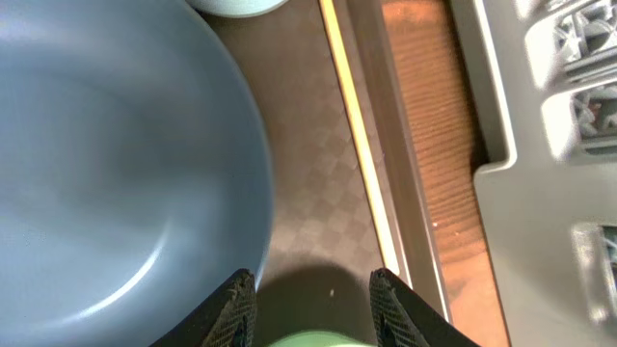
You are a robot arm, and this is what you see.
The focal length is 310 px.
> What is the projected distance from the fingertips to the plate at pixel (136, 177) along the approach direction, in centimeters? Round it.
Approx. 7 centimeters.
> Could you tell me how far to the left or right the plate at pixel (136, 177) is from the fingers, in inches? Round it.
3 inches to the left.
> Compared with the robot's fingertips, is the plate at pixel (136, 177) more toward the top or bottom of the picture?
Top.
